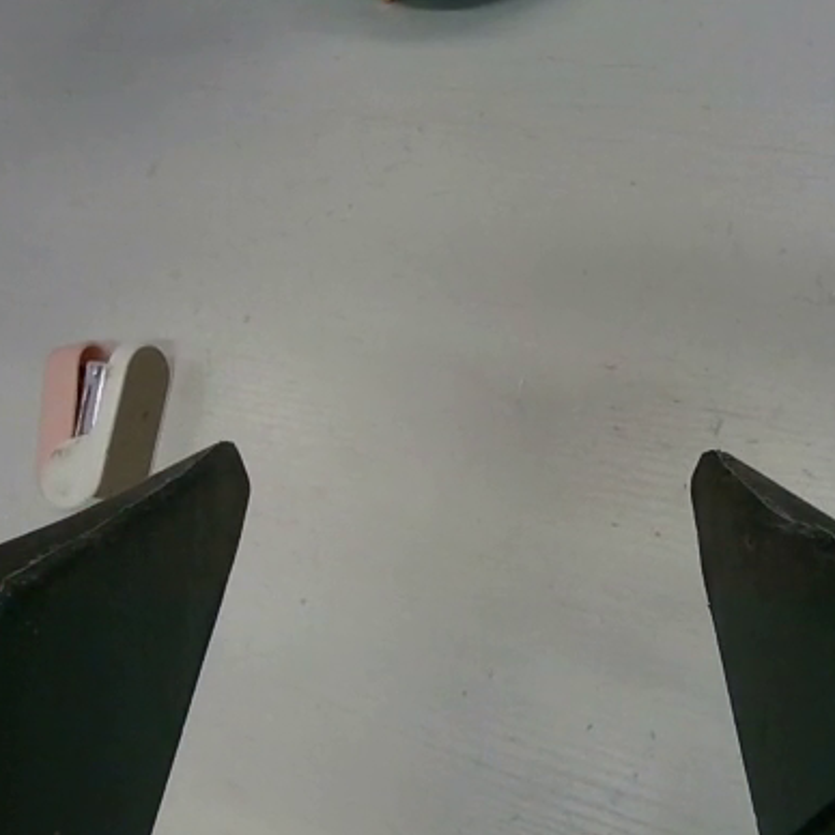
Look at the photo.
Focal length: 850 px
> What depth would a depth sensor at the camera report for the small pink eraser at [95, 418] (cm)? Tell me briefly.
30.4 cm, roughly.
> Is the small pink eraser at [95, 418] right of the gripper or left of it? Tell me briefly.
I'd say left.
